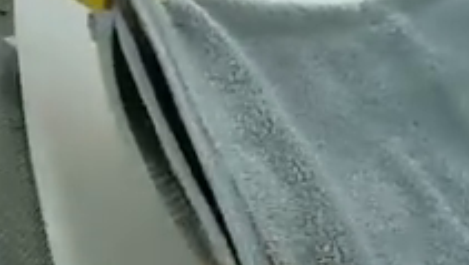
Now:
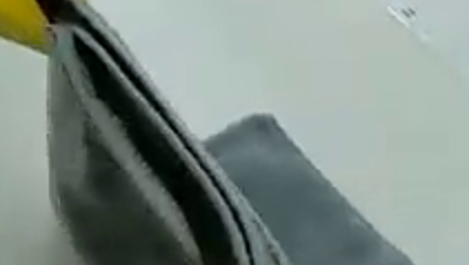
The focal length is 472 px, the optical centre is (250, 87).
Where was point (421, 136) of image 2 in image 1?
out of view
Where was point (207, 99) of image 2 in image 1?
out of view
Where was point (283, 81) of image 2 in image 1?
out of view
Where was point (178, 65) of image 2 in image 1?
out of view
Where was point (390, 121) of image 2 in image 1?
out of view
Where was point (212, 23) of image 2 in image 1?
out of view
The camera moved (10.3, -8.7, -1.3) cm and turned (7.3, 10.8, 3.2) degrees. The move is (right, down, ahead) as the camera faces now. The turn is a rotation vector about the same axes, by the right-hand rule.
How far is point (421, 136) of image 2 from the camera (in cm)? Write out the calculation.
Match in image 1: out of view, so can't triangulate
Estimated depth ~ 39.7 cm
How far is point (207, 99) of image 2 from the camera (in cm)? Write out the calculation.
Match in image 1: out of view, so can't triangulate
Estimated depth ~ 40.1 cm
